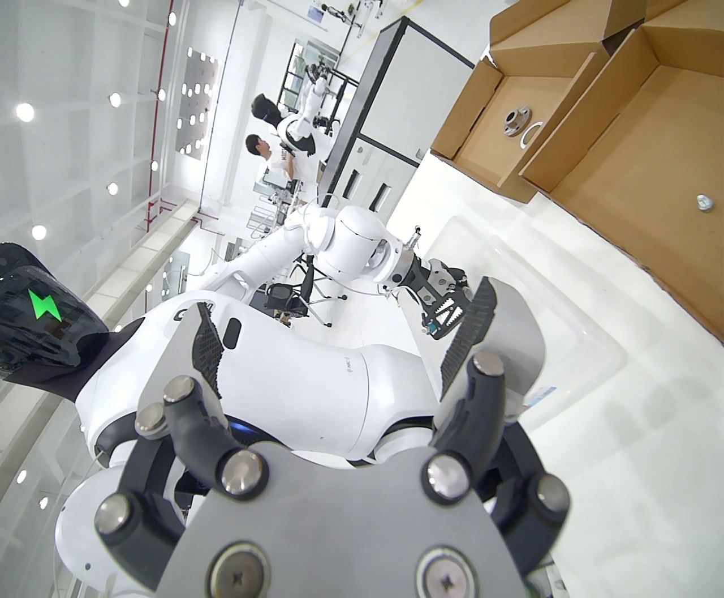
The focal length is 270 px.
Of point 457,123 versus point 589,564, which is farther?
point 457,123

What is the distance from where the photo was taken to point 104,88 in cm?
376.6

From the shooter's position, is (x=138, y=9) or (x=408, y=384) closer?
(x=408, y=384)

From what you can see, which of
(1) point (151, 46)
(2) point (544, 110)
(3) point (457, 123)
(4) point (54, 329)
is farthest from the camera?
(1) point (151, 46)

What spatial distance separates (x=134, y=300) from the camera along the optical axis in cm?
498.3

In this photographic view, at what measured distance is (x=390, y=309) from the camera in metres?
2.497

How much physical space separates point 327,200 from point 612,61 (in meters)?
0.903

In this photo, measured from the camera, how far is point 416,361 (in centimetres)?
59.5

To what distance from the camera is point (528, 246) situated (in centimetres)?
41.4

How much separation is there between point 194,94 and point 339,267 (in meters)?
6.491

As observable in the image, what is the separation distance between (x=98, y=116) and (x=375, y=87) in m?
5.206

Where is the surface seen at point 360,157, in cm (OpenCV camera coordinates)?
(4.7, -49.9, 100.6)

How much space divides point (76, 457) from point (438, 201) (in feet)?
20.410

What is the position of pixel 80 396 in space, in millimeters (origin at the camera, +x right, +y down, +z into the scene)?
(-404, 160, 398)

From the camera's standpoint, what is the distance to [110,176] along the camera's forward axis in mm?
4423

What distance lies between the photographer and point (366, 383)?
517 millimetres

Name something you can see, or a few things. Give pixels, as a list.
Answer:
- clear tray (593, 333)

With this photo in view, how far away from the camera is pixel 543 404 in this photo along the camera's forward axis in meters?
0.329
